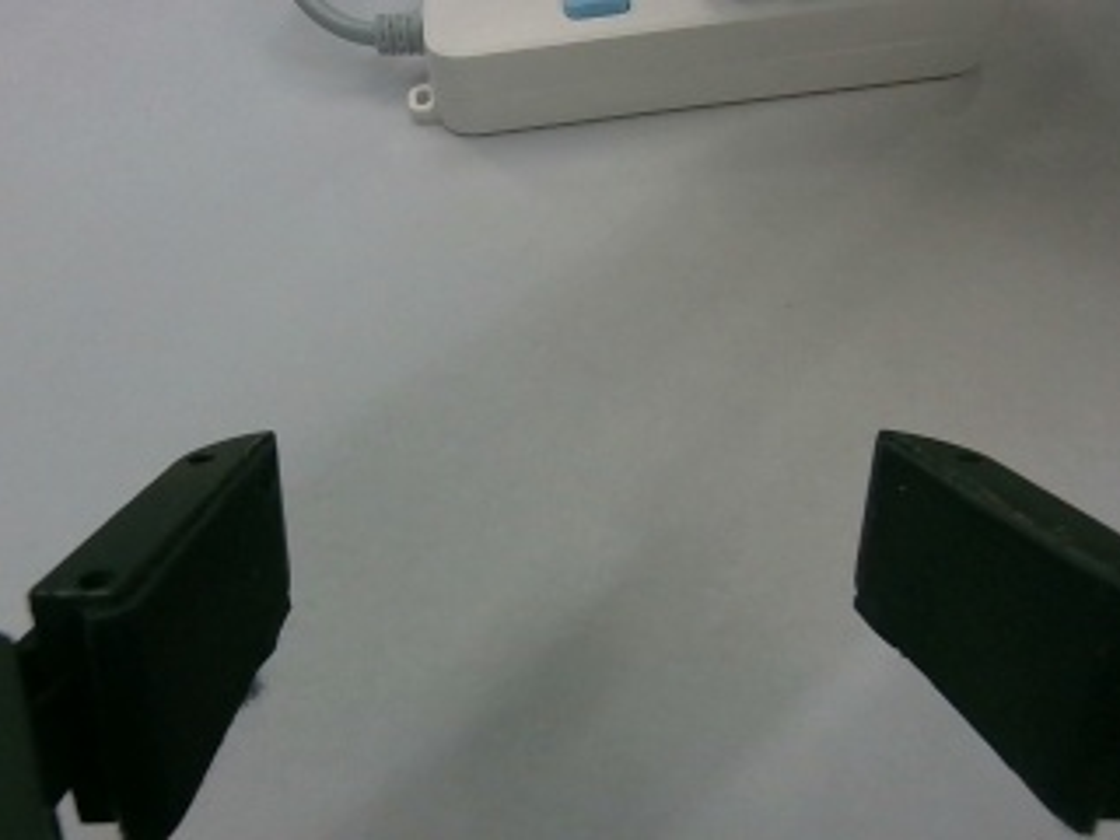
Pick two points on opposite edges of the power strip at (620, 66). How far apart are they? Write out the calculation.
Real span ≈ 16.0 cm
Endpoints: (428, 66), (974, 66)
Span in the image = 974 - 428 = 546 px
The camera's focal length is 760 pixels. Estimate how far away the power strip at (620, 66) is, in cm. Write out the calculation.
Depth = focal length * real span / span in the image = 760 * 16.0 / 546 = 22.3 cm
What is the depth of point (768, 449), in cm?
17.0
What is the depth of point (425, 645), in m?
0.155
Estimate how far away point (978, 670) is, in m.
0.080
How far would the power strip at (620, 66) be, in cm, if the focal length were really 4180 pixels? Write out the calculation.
Depth = focal length * real span / span in the image = 4180 * 16.0 / 546 = 122.5 cm
